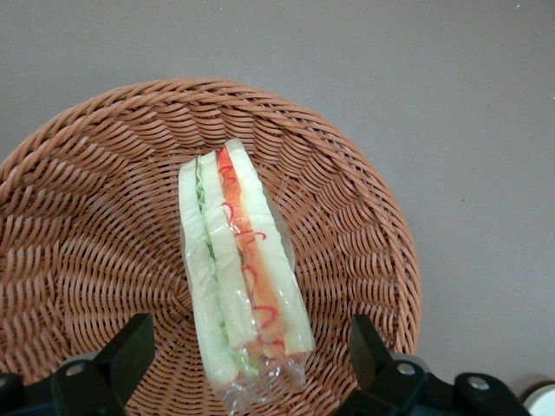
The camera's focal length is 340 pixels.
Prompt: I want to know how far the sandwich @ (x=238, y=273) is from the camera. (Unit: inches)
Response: It's roughly 6.1 inches from the lens.

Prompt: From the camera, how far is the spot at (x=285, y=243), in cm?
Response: Maybe 17.7 centimeters.

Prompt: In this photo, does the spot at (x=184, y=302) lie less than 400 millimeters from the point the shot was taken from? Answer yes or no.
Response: Yes.

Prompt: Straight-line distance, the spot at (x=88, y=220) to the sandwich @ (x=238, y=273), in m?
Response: Estimated: 0.152 meters.

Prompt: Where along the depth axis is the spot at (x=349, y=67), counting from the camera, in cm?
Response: Maybe 26.1 centimeters.

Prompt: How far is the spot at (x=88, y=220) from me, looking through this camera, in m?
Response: Close to 0.245 meters.

